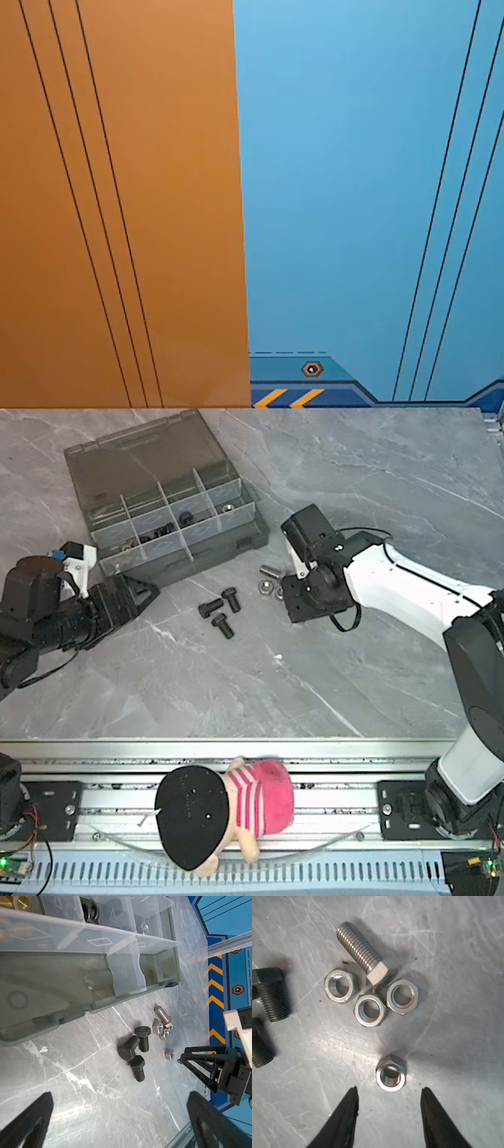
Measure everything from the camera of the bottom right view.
Q1. What's the forward offset of the lone nut at (x=390, y=1077) from the fingertips along the tool axis?
A1. 1.1 inches

Q2. How far must the arm move sideways so the gripper is aligned with the lone nut at (x=390, y=1077)?
A2. Right: 0.1 inches

